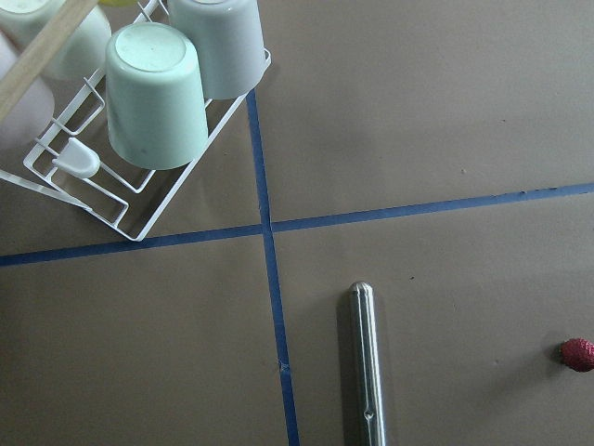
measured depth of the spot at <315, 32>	44.7 centimetres
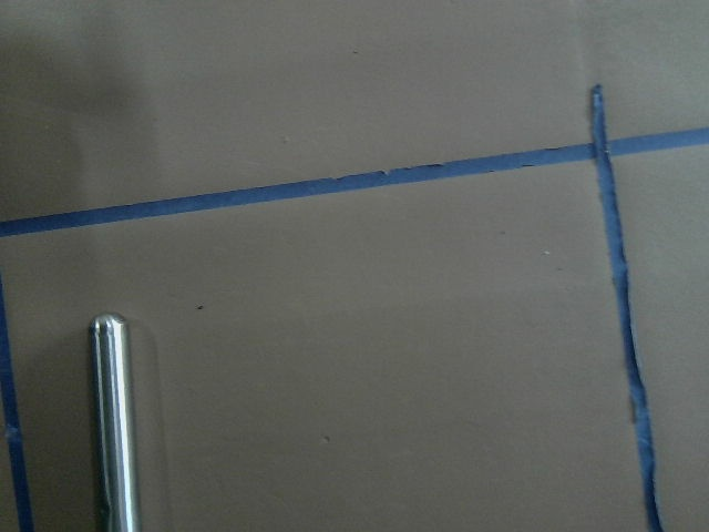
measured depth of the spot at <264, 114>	32.9 centimetres
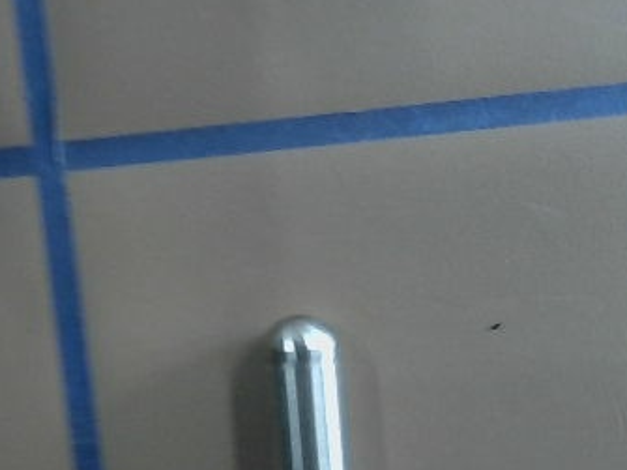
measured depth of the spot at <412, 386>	28.2 centimetres
